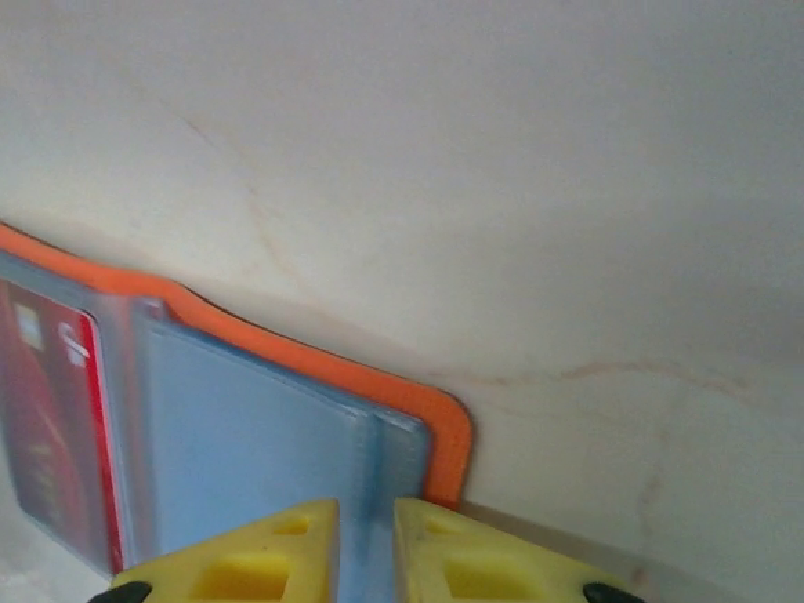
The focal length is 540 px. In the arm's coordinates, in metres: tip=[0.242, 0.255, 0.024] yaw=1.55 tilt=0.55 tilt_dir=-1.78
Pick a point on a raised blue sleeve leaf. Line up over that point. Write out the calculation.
Raised blue sleeve leaf: pixel (390, 442)
Where the gripper would land: (382, 507)
Error right in the picture ~ 0.001 m
Error up in the picture ~ 0.014 m
Picture right, in the arm's axes = (cos(yaw), sin(yaw)) = (cos(1.55), sin(1.55)) = (0.021, 1.000)
Picture up, in the arm's axes = (-sin(yaw), cos(yaw)) = (-1.000, 0.021)
Move = error right * picture right + error up * picture up = 0.001 * (0.021, 1.000) + 0.014 * (-1.000, 0.021) = (-0.014, 0.001) m
New position = tip + move = (0.242, 0.255) + (-0.014, 0.001) = (0.228, 0.256) m
Distance to move = sqrt((-0.014)**2 + 0.001**2) = 0.014 m
Lined up before moving (within 0.02 m)? 0.014 < 0.02, so yes
